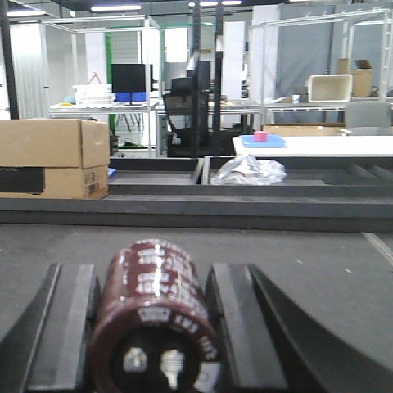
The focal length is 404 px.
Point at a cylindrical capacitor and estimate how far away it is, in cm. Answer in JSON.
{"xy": [152, 320], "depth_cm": 8.8}
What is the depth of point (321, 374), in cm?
6.7
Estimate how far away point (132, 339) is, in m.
0.088
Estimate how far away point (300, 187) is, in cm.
114.9
